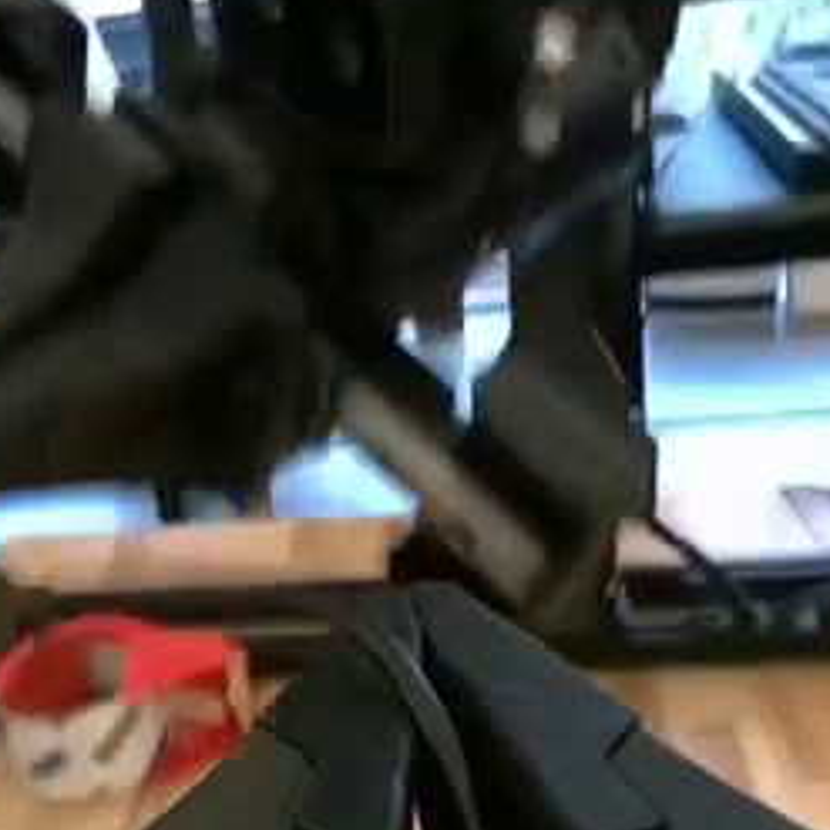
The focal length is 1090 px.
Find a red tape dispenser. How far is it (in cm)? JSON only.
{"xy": [122, 700], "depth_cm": 53.2}
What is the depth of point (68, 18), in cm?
22.3
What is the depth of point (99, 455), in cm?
19.1
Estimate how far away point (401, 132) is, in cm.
18.4
